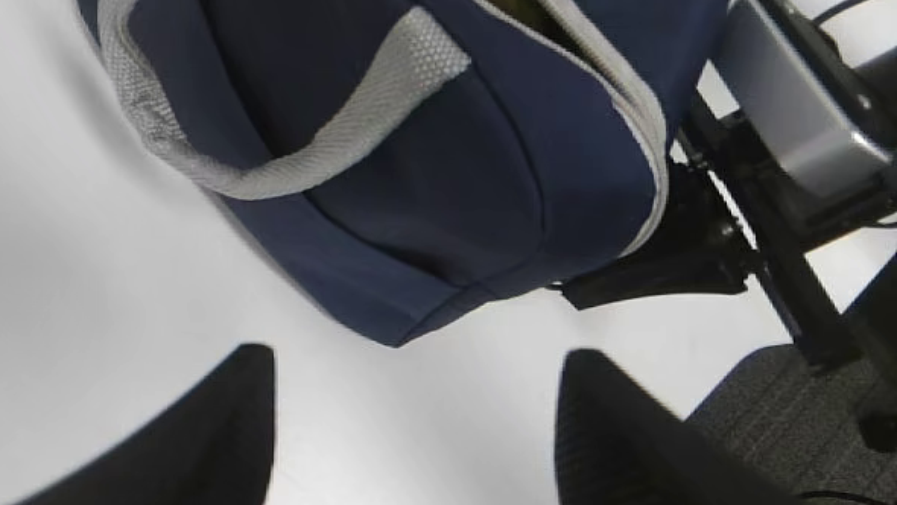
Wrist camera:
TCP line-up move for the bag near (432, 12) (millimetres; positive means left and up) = [-3, +56]
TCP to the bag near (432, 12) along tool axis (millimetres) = 88
